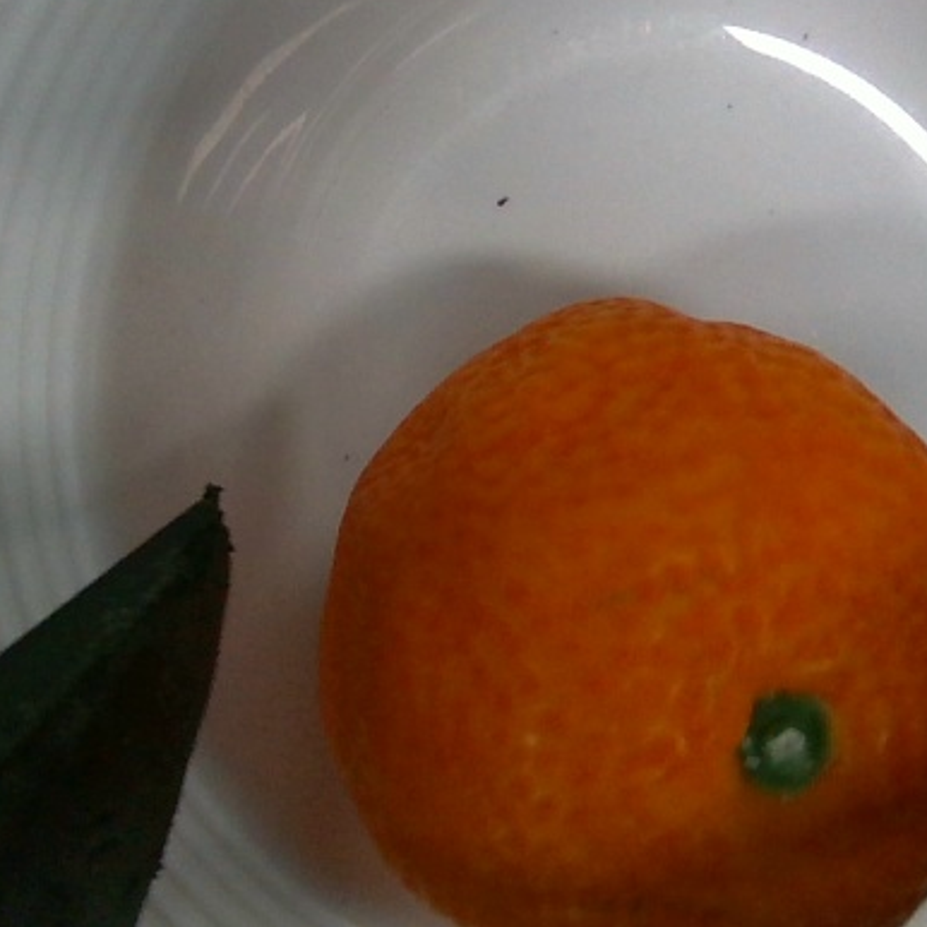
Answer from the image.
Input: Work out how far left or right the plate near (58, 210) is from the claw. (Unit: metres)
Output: 0.060 m to the left
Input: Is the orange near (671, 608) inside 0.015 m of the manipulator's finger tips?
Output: Nope
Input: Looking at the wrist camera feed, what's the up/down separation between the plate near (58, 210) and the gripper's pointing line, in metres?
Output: 0.029 m up
